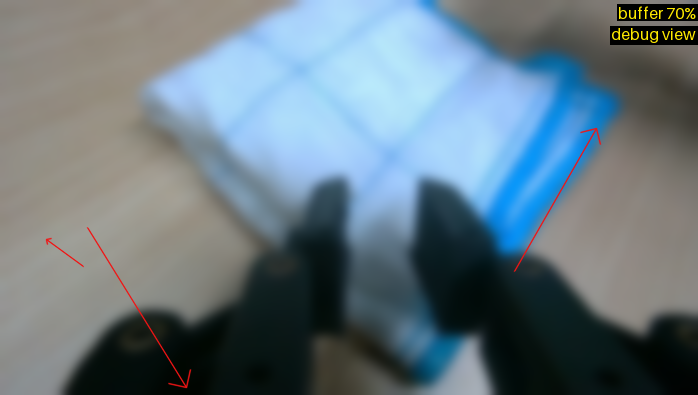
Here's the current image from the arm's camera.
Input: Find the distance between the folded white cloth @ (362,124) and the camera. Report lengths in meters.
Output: Roughly 0.130 metres from the viewpoint.
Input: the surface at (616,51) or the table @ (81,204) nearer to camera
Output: That would be the table @ (81,204).
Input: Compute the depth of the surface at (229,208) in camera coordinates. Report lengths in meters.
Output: Looks like 0.128 metres.
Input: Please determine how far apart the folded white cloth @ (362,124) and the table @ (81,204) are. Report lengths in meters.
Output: Looks like 0.101 metres.
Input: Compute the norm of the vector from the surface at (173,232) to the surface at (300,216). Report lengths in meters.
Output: 0.045 metres or so.
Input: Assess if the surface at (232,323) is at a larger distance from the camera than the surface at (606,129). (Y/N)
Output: N.
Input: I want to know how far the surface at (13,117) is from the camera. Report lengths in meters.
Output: I'd estimate 0.135 metres.
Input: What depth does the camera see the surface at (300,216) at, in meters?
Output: 0.113 metres, roughly.
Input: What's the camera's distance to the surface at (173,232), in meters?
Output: About 0.120 metres from the camera.
